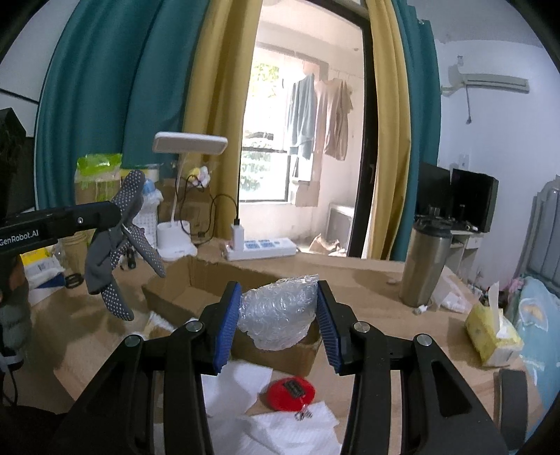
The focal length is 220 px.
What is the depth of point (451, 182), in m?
1.344
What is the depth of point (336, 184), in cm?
216.7
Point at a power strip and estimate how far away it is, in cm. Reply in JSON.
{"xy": [265, 248], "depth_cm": 55.0}
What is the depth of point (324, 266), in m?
0.522
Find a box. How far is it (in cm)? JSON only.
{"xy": [195, 283], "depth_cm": 37.8}
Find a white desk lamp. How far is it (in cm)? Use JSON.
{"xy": [174, 242], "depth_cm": 51.2}
